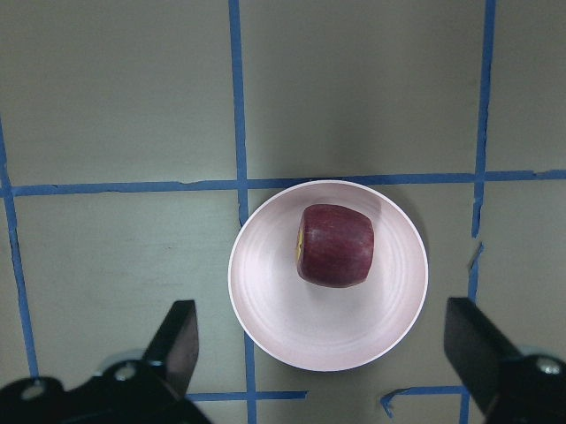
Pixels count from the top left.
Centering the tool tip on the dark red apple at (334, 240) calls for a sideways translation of 2 centimetres to the right.
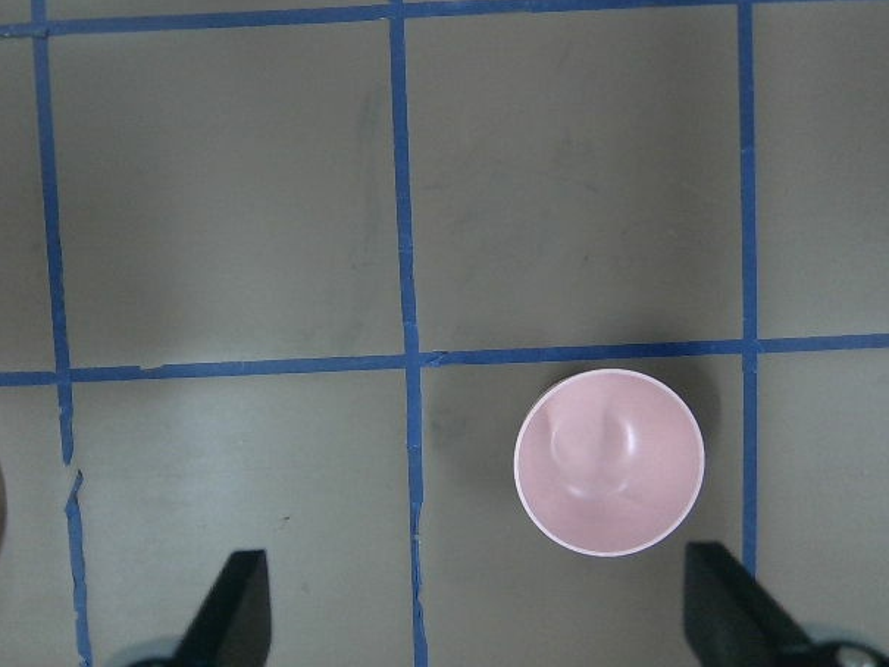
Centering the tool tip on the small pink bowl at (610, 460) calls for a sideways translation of 12 centimetres to the right.
